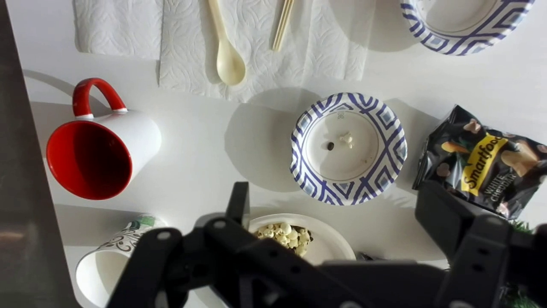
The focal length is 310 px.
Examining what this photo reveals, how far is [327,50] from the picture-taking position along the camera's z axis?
394 mm

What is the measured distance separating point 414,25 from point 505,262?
1.087 feet

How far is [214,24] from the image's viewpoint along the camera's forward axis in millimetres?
383

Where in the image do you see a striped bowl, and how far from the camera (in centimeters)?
(341, 165), 43.9 centimeters

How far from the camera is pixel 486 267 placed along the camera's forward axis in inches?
3.35

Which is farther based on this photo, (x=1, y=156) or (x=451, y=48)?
(x=1, y=156)

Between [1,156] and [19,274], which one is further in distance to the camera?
[19,274]

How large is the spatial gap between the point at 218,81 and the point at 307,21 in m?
0.134

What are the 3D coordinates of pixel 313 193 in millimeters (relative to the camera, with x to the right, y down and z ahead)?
(49, 48, 405)

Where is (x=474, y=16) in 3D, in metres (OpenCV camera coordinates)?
(0.242, -0.169, 0.381)

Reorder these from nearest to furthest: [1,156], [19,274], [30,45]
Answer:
[30,45], [1,156], [19,274]

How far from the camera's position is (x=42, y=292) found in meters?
1.442

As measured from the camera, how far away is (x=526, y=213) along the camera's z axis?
18.01 inches

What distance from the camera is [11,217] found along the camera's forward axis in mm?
1307

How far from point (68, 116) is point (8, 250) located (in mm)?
1361

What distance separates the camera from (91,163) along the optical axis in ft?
1.266

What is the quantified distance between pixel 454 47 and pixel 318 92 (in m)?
0.163

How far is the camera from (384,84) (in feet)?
1.337
